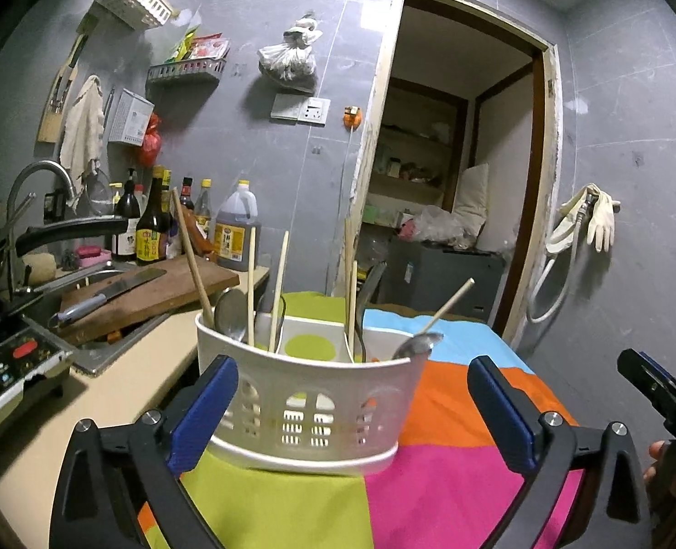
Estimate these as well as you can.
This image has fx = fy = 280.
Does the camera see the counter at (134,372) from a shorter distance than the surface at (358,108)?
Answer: yes
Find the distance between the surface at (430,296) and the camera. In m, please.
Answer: 1.271 m
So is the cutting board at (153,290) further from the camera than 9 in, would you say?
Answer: yes
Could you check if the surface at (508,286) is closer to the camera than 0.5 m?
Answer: no
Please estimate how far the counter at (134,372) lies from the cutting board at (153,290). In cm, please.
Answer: 22.1 cm
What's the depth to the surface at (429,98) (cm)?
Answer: 186.1 cm
